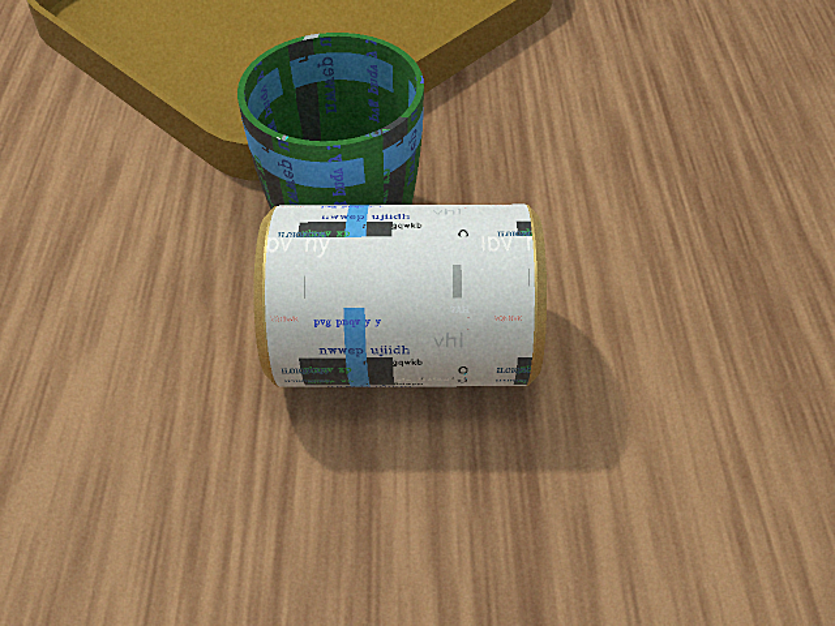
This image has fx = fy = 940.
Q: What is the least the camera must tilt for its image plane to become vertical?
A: 50°.
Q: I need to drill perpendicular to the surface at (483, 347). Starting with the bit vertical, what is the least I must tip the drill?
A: 73°.
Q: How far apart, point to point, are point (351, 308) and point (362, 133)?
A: 14.5 centimeters.
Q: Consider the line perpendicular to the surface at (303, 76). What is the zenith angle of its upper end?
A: 87°.
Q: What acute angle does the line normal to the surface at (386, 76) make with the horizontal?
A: 3°.
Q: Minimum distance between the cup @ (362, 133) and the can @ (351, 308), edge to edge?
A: 0.7 centimeters.
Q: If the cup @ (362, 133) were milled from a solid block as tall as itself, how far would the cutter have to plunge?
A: 7.8 centimeters.
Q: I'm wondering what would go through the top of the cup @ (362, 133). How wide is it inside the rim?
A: 7.4 centimeters.
